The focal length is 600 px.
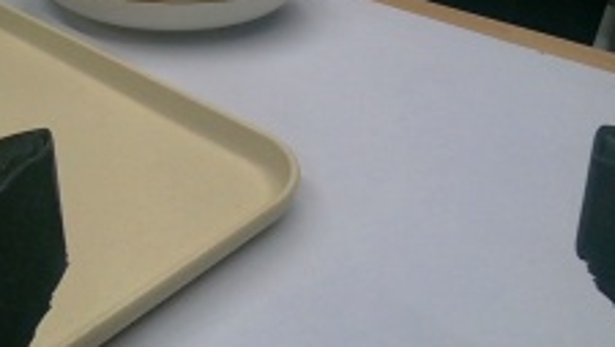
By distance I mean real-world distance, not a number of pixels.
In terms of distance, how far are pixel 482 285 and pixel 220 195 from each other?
9.5cm

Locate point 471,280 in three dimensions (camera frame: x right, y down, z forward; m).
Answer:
(0.053, 0.034, 0.202)

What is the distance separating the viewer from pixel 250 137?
23.7 centimetres

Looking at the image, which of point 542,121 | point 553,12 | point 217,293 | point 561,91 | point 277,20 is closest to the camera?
point 217,293

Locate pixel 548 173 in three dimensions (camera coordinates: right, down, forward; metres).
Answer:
(0.102, -0.001, 0.262)

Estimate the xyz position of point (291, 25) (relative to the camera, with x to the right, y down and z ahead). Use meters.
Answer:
(-0.011, -0.097, 0.382)

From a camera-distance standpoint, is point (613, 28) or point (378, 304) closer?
point (378, 304)

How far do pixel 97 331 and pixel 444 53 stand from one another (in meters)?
0.280

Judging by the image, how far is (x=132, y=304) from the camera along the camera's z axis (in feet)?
0.523

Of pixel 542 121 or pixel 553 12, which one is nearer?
pixel 542 121

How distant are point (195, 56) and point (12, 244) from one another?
0.865ft

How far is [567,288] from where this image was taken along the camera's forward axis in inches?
8.03

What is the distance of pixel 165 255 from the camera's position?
192 mm

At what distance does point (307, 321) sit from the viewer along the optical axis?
0.591 ft

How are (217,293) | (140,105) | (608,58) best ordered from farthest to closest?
1. (608,58)
2. (140,105)
3. (217,293)

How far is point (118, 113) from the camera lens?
261mm

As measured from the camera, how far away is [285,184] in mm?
212

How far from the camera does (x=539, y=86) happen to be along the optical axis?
338 mm

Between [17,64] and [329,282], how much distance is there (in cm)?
20.6

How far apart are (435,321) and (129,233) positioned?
10.1 centimetres

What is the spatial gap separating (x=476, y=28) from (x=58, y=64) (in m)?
0.319

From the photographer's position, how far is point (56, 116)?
10.04 inches

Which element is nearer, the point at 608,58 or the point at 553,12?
the point at 608,58
